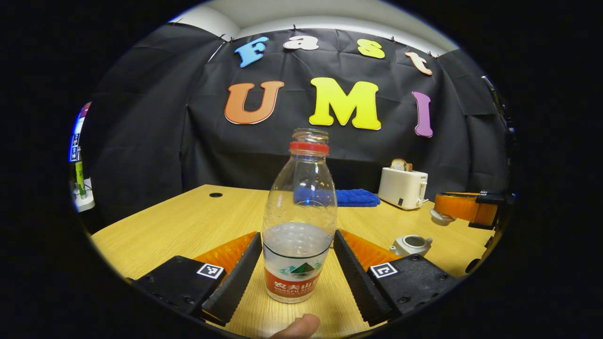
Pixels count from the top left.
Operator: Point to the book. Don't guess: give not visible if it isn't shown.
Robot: not visible
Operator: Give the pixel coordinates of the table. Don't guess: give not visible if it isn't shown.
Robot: <188, 226>
